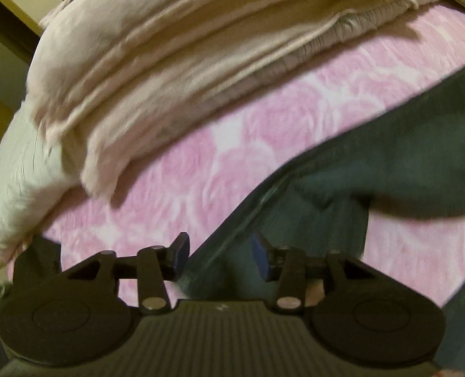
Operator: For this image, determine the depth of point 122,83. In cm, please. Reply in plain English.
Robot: The depth is 25.5 cm.
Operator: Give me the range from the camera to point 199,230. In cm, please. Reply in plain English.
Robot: Point 199,230 sits about 31.7 cm away.
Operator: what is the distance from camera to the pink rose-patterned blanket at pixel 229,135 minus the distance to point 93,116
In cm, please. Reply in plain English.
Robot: Looks like 7.2 cm.
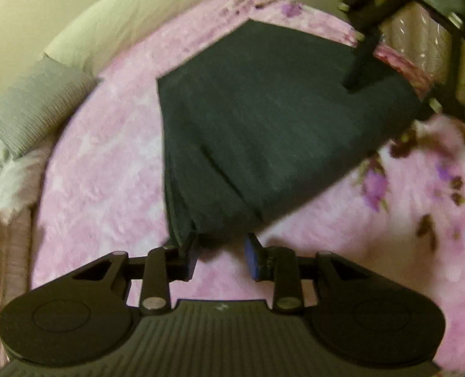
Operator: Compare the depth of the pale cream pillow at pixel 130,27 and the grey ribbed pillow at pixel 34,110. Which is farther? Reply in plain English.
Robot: The pale cream pillow is further away.
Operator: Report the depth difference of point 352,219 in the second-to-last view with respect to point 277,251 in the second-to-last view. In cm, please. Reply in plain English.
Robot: Around 13.0 cm, I think.
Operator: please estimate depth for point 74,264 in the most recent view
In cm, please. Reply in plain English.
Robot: Its depth is about 30.1 cm.
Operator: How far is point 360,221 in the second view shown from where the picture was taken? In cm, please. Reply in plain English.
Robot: Roughly 16.4 cm from the viewpoint.
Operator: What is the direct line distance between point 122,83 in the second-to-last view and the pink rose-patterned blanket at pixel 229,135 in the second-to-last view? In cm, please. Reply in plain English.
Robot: The distance is about 17.6 cm.
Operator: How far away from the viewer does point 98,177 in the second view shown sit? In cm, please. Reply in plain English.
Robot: Somewhere near 39.1 cm.
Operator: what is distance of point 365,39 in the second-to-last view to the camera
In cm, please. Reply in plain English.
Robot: Maybe 32.6 cm.
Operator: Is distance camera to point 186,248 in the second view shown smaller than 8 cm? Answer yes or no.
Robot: no
